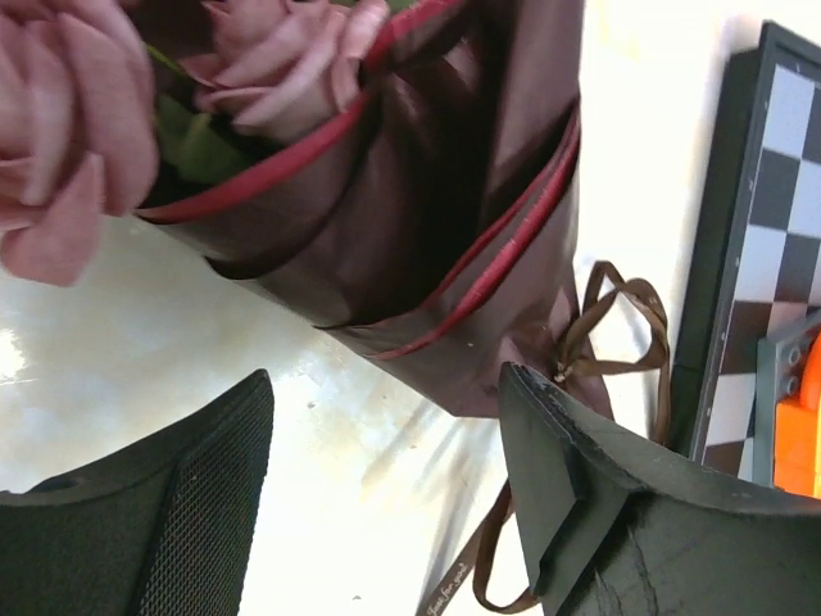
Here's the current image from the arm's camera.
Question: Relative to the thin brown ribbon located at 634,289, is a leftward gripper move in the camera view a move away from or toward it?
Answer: away from

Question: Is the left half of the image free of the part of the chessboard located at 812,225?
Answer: yes

